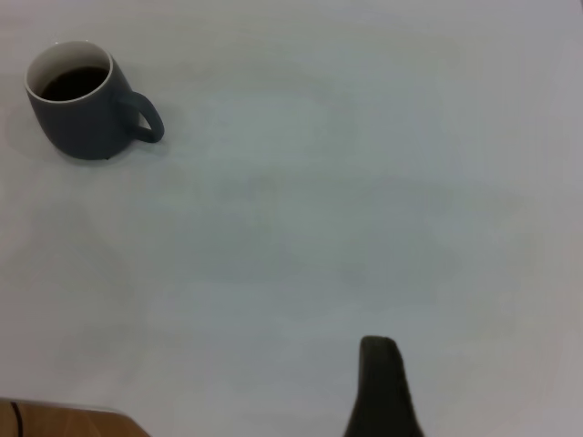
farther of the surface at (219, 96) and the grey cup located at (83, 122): surface at (219, 96)
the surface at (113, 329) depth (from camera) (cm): 48.3
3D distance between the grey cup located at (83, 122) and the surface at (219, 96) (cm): 15.6
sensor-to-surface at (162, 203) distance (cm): 54.7
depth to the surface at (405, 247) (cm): 52.6
